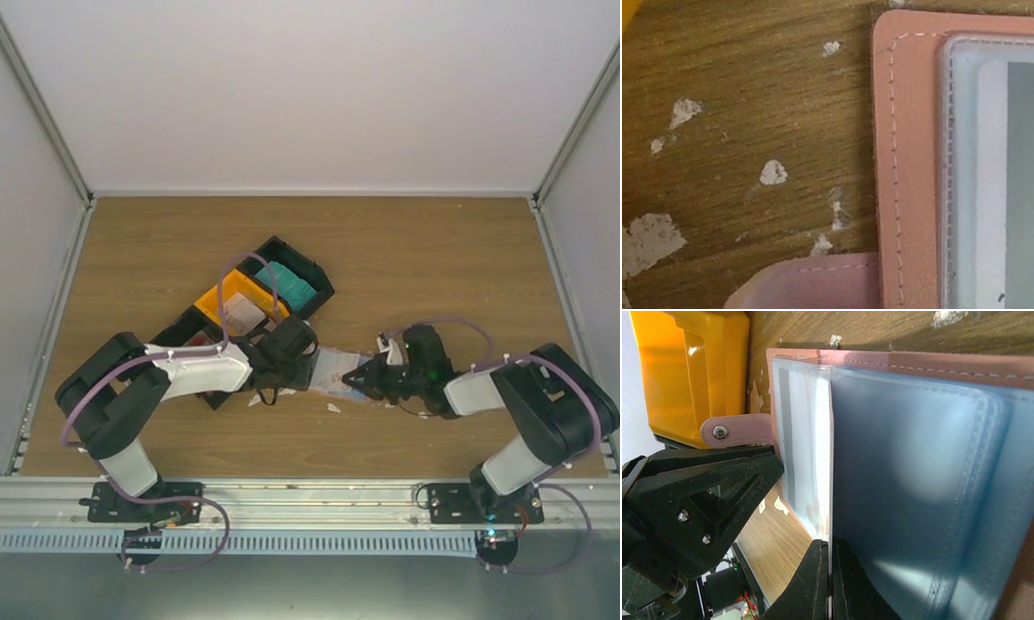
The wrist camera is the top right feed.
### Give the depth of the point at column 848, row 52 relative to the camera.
10.0 cm

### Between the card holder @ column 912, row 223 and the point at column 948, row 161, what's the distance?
1.3 cm

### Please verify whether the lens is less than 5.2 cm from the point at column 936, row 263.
no

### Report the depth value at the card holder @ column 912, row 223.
9.4 cm

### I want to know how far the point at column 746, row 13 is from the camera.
9.9 cm

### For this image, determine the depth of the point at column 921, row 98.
9.7 cm

